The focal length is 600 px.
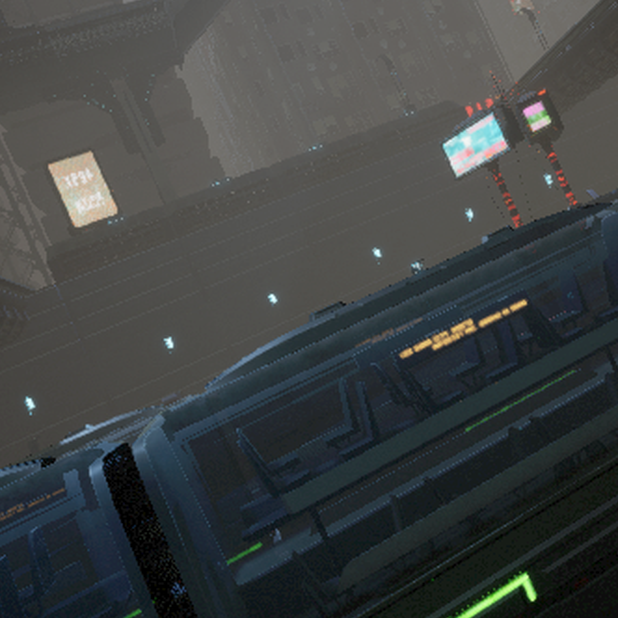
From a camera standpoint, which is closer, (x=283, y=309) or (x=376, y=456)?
(x=376, y=456)

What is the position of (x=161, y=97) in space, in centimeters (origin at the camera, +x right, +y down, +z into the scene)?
(-990, -1467, 4215)

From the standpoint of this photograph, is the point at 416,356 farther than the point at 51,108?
No

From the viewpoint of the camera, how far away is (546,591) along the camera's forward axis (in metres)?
6.73

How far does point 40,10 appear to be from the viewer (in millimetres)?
42639

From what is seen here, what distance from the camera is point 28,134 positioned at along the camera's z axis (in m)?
40.9

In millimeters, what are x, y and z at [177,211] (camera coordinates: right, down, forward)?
(-6503, -5087, 31465)

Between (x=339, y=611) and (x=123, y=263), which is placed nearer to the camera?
(x=339, y=611)

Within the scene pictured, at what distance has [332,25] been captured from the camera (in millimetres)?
44906

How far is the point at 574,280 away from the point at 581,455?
112 inches

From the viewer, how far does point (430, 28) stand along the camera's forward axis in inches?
1720

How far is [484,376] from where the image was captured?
7.56 metres

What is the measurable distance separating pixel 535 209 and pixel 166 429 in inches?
933

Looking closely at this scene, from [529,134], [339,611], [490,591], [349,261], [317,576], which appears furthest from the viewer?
[349,261]

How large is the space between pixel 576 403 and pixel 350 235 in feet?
75.7

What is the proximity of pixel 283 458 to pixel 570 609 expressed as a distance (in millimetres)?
4059

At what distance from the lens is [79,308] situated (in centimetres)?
2996

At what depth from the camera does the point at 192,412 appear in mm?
30185

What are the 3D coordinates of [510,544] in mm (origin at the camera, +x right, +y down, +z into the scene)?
(2348, 2691, 6694)

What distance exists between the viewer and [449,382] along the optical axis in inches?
364

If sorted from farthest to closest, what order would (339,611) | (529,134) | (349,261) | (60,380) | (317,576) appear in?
1. (349,261)
2. (60,380)
3. (529,134)
4. (317,576)
5. (339,611)

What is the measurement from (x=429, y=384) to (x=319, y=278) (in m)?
22.8

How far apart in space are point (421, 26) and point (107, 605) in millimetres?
46640
